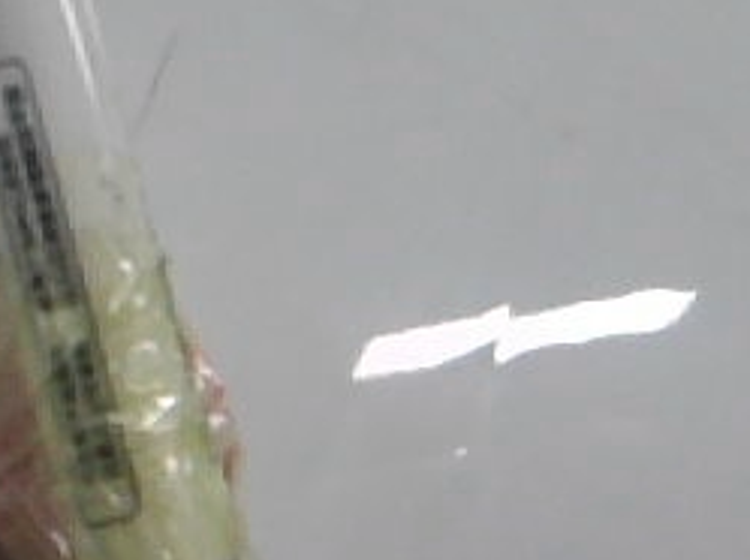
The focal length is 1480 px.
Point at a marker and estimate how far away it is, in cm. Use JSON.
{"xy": [149, 507], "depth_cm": 14.1}
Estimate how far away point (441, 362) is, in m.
0.192
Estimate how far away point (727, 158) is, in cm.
22.1
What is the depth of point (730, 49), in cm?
22.2
